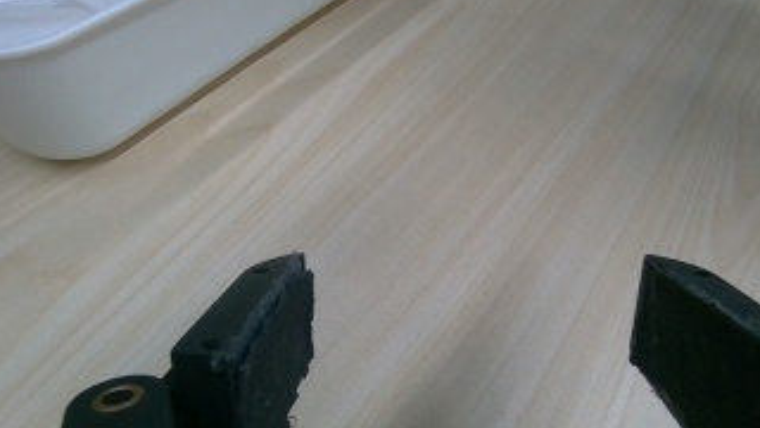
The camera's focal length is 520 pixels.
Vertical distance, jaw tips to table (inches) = 2
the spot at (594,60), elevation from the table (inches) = 0
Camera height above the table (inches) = 6
